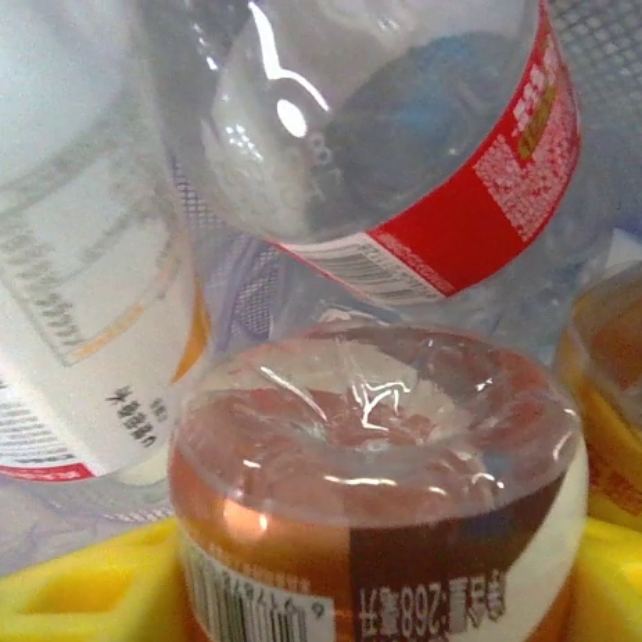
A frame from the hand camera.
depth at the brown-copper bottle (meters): 0.067
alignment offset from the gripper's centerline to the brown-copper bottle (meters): 0.001 left, 0.029 up
